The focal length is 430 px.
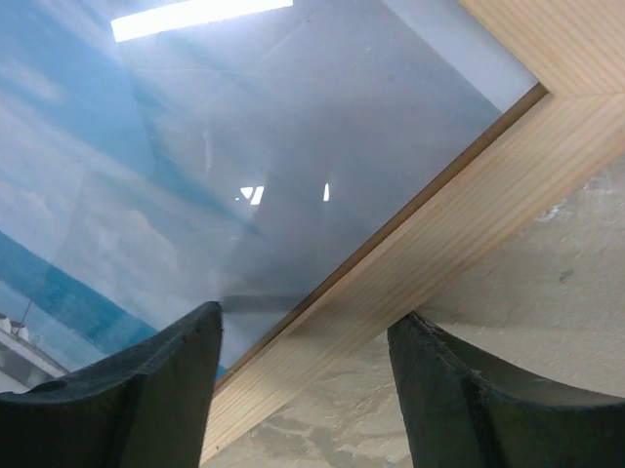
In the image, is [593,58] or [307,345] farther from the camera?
[307,345]

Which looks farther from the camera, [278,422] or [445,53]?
[278,422]

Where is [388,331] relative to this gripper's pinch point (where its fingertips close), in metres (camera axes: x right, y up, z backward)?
(0.029, -0.006, -0.001)

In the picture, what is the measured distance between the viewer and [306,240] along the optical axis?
141mm

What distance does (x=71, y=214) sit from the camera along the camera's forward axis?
153mm

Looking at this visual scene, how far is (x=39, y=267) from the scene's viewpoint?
0.561 feet

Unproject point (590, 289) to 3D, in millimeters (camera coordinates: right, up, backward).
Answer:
(86, -17, -130)

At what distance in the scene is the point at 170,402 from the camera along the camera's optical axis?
0.093m

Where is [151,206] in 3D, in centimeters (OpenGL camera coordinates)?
(-5.6, 1.0, -14.6)

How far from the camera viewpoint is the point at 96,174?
5.61 inches

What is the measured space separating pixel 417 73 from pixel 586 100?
0.039 meters

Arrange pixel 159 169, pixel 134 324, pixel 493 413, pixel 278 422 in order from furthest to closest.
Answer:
pixel 278 422
pixel 134 324
pixel 159 169
pixel 493 413

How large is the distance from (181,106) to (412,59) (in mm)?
68

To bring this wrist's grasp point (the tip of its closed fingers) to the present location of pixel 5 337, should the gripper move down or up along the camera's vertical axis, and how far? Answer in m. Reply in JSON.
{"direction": "down", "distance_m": 0.023}

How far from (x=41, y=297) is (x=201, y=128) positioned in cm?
11.4

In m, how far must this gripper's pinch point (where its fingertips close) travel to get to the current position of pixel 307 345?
0.011

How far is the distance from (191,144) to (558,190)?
10.5 cm

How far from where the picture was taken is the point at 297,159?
0.423 feet

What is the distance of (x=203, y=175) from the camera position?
138mm

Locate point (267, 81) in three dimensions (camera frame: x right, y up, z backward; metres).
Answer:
(-0.013, 0.043, -0.119)

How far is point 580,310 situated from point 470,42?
91mm

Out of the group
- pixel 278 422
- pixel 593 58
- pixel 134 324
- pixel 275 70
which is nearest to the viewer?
pixel 593 58

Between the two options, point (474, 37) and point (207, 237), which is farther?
point (207, 237)

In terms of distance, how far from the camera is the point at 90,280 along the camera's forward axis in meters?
0.168

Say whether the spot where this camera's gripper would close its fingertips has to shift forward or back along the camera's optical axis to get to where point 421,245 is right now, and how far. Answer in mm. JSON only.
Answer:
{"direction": "back", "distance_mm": 25}

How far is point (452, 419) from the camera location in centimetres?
8.4

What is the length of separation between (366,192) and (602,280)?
0.250 ft
